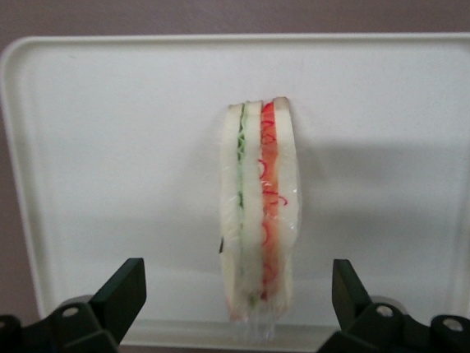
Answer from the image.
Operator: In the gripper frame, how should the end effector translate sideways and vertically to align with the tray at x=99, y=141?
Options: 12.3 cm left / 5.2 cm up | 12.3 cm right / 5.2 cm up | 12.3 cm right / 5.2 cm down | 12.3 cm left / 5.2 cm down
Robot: 12.3 cm left / 5.2 cm up
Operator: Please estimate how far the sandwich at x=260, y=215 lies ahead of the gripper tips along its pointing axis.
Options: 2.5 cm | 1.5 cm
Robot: 2.5 cm
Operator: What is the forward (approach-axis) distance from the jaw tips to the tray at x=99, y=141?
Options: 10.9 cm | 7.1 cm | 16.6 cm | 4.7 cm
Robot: 10.9 cm
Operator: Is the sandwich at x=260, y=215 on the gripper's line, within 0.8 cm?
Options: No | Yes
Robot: No
